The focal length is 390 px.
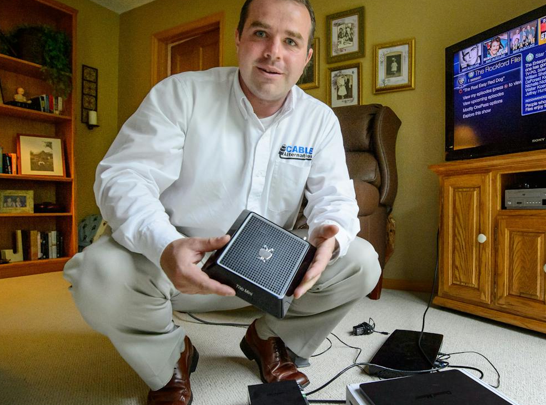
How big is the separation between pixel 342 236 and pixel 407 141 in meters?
1.66

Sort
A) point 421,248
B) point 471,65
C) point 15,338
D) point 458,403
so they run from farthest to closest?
point 421,248 → point 471,65 → point 15,338 → point 458,403

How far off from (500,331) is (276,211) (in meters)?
1.06

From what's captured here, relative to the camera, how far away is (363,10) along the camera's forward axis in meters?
2.57

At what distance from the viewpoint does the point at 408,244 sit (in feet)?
7.58

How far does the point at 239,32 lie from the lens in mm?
1145

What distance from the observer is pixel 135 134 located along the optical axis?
3.16ft

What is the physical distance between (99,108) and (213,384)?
347 cm

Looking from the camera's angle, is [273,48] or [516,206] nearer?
[273,48]

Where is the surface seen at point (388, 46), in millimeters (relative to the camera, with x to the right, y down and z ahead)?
(742, -991, 2448)

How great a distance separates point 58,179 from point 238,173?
2.59 m

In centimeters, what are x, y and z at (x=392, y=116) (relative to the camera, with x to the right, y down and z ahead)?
(72, -51, 229)

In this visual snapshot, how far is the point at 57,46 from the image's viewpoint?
3161 mm

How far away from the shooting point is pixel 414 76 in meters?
2.35

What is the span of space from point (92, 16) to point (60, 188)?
5.49 feet

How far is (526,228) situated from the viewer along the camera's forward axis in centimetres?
143

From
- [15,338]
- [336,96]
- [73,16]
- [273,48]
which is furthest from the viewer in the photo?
[73,16]

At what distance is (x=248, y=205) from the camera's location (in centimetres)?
103

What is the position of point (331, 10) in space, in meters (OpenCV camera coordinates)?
(0.42, -1.34, 2.73)

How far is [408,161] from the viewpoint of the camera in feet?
7.68

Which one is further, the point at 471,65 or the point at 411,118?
the point at 411,118

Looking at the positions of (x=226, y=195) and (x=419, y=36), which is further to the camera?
(x=419, y=36)

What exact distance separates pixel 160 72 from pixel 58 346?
301cm
